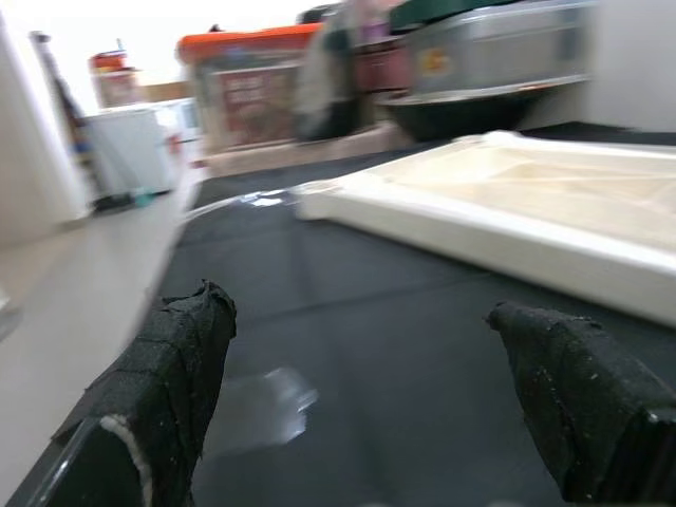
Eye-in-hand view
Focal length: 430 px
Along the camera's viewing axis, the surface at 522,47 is 81.8 cm out.
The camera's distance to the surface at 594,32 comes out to 83.3 cm.
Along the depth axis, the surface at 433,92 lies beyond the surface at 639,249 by 65.3 cm.
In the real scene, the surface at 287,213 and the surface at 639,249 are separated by 38.2 cm, point to point.
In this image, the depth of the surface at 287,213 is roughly 55.5 cm.
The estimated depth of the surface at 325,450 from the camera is 21.0 cm.
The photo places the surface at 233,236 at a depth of 50.6 cm.
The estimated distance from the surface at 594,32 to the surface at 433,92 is 31.7 cm.
